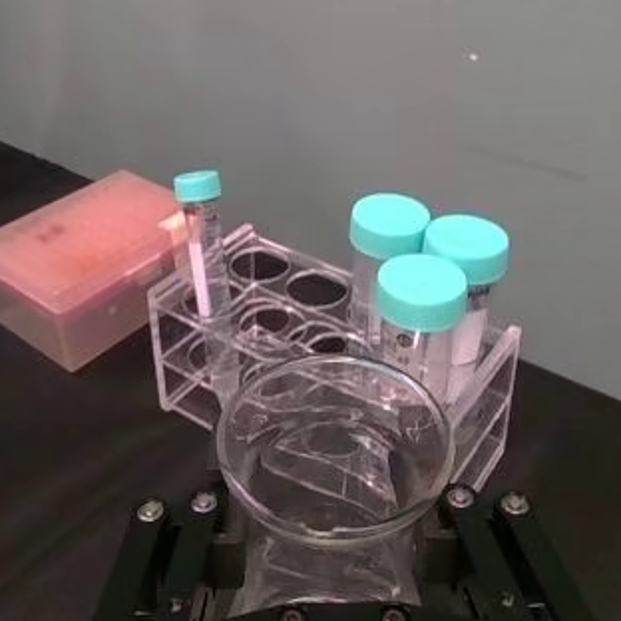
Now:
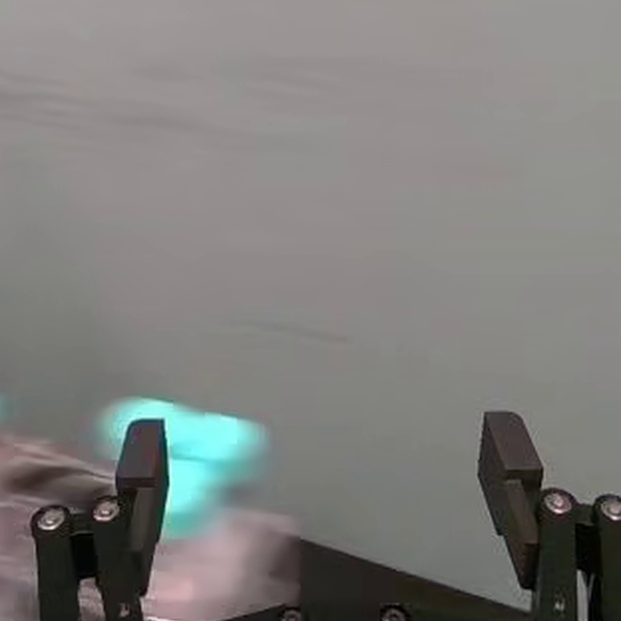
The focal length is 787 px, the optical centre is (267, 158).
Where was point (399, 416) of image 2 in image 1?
hidden
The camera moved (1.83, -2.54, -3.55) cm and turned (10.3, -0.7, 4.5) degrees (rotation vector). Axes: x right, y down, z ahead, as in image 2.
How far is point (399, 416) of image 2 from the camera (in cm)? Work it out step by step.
Match in image 1: hidden, so can't triangulate
Depth by eye ≈ 57.3 cm
